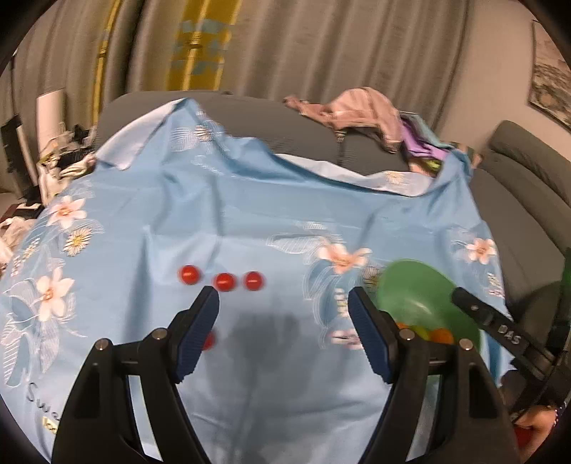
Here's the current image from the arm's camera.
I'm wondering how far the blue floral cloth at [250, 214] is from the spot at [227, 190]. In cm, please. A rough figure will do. 11 cm
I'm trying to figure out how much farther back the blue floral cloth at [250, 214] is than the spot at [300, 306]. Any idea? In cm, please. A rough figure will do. 13 cm.
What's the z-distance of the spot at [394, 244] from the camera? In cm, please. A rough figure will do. Looks like 48 cm.
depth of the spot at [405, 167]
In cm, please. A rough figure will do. 66 cm from the camera.
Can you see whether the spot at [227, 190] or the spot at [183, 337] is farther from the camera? the spot at [227, 190]
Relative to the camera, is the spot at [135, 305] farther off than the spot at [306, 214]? no
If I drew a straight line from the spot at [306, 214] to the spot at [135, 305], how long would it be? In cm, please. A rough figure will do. It's about 38 cm.
